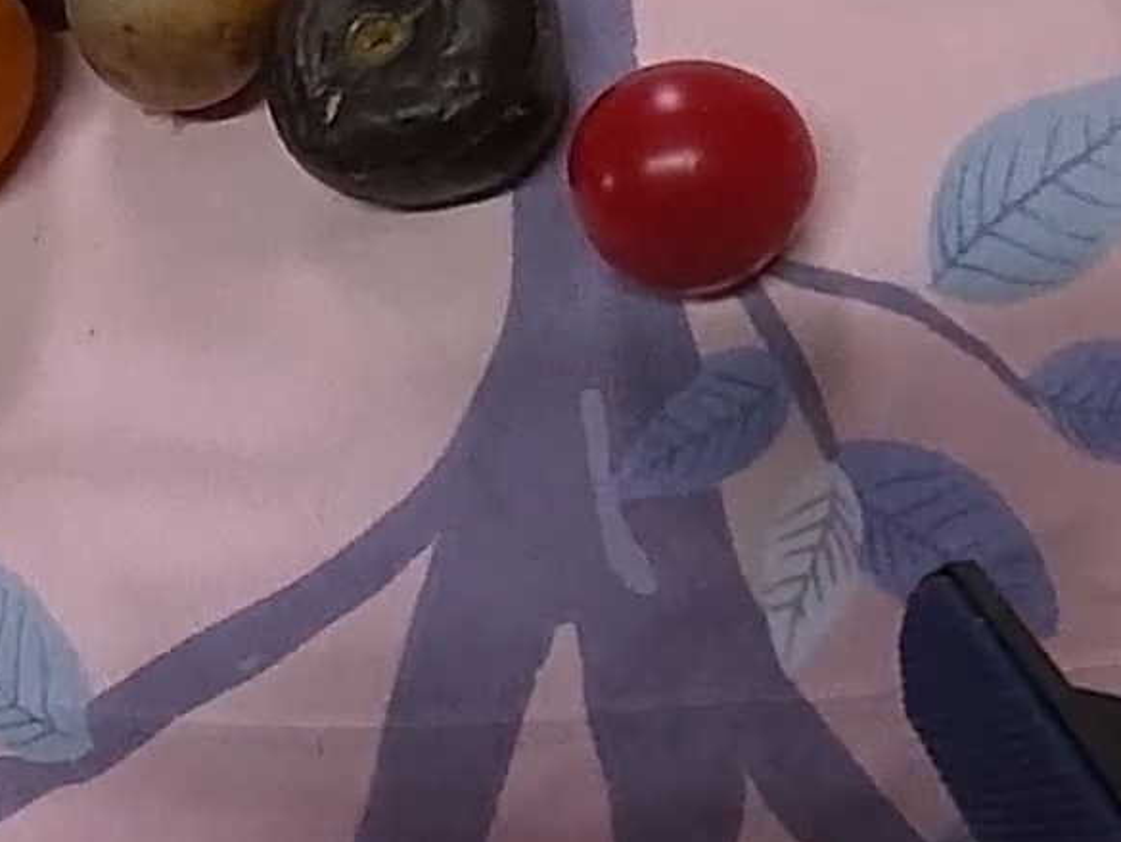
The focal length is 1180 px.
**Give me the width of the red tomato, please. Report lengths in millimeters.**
33 millimeters.

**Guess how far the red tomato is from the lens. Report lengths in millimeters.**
148 millimeters.

